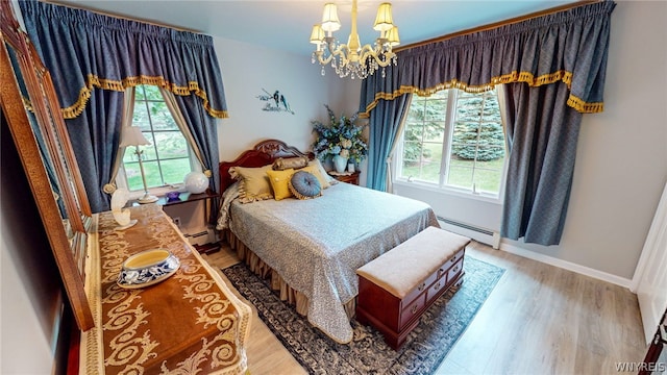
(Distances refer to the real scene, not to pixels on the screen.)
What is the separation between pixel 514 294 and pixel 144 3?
3.95 meters

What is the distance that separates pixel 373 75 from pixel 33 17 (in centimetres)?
330

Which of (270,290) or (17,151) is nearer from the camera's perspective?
(17,151)

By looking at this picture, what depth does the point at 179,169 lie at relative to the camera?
3.00m

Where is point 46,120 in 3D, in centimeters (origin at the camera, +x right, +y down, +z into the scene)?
(-120, -28, 109)

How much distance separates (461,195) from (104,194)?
150 inches

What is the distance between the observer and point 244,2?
6.83 ft

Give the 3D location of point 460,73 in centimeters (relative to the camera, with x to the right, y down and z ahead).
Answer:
(142, -128, 293)

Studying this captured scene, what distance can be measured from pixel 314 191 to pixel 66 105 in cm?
223

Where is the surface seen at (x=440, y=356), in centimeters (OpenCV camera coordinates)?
(70, 111, 171)

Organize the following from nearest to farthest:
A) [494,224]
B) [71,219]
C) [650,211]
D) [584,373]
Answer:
[71,219] < [584,373] < [650,211] < [494,224]

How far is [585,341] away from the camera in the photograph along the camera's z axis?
1.81 m

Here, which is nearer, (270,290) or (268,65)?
(270,290)

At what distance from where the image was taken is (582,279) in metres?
2.48

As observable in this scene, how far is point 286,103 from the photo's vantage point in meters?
3.58

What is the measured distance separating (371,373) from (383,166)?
2.73 meters

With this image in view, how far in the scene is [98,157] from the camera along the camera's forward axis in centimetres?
234

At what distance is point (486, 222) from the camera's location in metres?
3.12

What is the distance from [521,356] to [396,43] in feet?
7.36

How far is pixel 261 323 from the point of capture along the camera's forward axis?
198 centimetres

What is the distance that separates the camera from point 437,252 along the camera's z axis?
6.61ft

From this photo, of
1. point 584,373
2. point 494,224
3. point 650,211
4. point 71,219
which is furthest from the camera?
point 494,224

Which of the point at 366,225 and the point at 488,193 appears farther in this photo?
the point at 488,193
